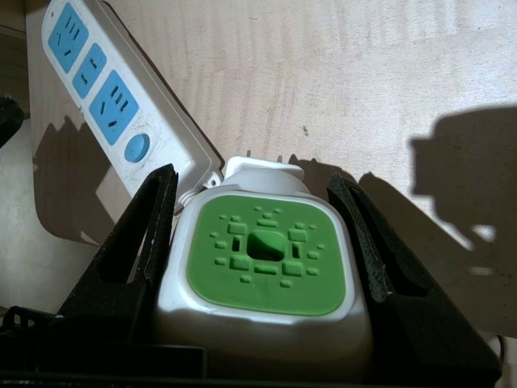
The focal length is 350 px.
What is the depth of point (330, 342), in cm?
6.8
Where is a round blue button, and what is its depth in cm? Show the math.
Pixel: (138, 144)
Endpoints: (133, 161), (140, 134)
Span in pixels = sqrt((140 - 133)^2 + (161 - 134)^2) = 28 px
True span ≈ 1.9 cm
Distance = focal length * true span / span in pixels = 350 * 1.9 / 28 = 23.8 cm
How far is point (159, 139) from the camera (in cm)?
21.5
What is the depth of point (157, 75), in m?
0.234
